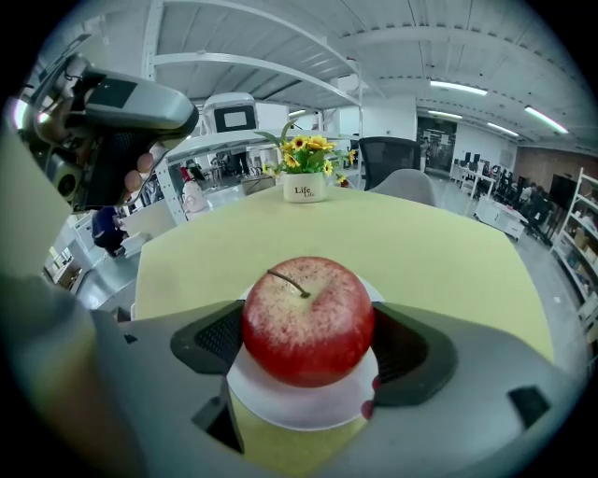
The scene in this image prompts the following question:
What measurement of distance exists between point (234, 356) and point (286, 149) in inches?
14.33

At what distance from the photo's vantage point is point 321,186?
0.358 m

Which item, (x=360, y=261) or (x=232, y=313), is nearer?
(x=232, y=313)

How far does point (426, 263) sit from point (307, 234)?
194 mm

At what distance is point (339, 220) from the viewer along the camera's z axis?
281 mm

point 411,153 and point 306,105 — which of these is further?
point 306,105

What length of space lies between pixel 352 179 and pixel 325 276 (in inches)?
84.46

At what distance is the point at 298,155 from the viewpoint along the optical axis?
0.957 feet

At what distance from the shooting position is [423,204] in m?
0.330

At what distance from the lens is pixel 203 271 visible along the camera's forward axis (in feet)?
0.609

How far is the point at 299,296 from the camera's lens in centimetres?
6.6

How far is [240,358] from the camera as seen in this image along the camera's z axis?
88 millimetres

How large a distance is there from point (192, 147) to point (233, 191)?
0.552 meters

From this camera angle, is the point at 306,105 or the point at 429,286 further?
the point at 306,105

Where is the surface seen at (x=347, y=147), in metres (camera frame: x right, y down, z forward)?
(1.688, -3.301, 4.748)

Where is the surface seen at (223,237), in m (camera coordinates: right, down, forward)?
(-0.158, 0.006, 0.262)

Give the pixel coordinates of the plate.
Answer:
(300, 403)

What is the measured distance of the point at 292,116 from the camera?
178.96 inches
